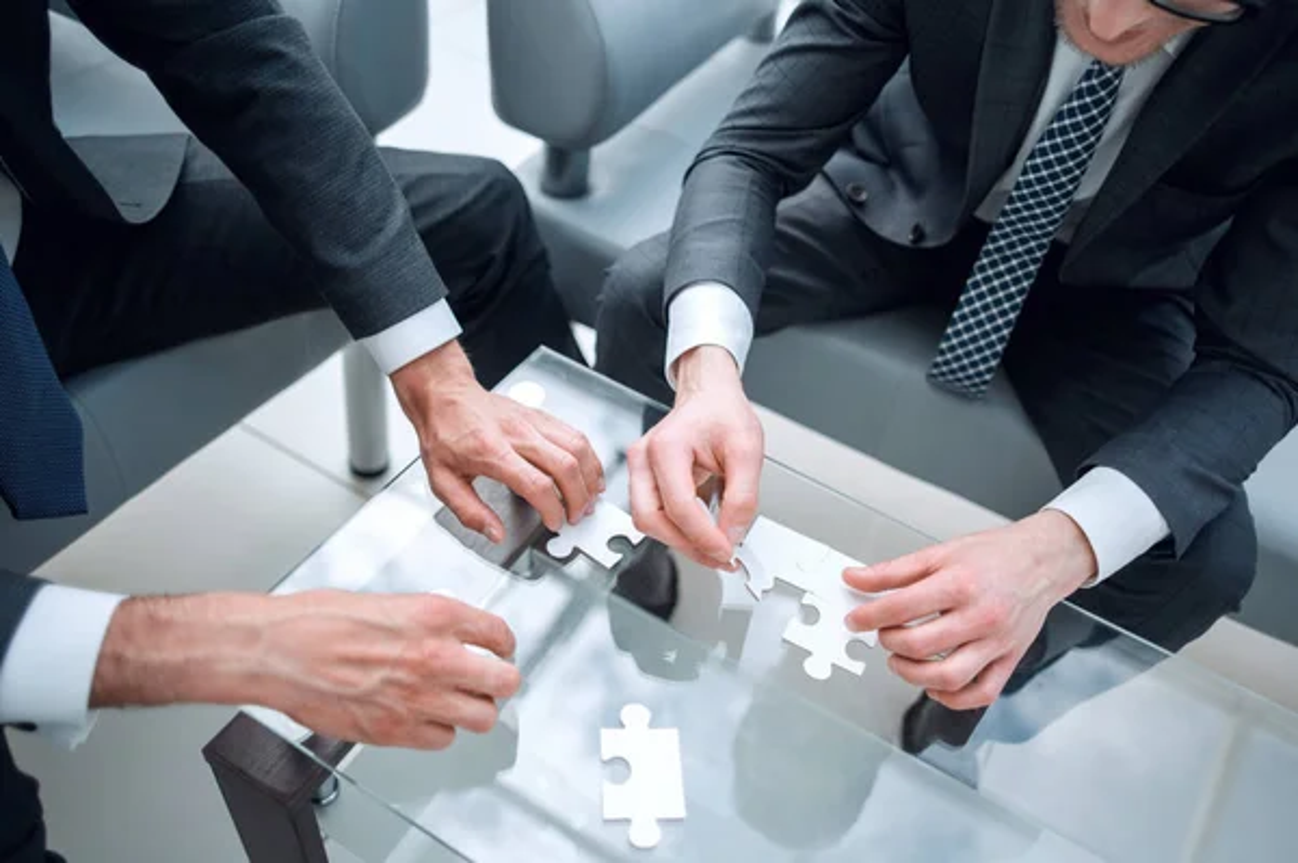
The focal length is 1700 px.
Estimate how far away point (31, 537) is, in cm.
153.1
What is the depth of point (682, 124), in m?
2.08
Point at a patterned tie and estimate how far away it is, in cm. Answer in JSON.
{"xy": [1024, 239], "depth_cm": 164.7}
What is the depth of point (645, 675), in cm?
146.9
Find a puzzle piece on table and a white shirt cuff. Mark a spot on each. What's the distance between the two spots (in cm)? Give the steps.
Puzzle piece on table: at (645, 777), depth ≈ 139.0 cm
White shirt cuff: at (1113, 518), depth ≈ 149.2 cm
Offset across the image ≈ 45.8 cm
Depth offset = 149.2 − 139.0 = 10.2 cm
Straight-line distance = √(offset across the image² + depth offset²) = √(45.8² + 10.2²) = 46.9 cm
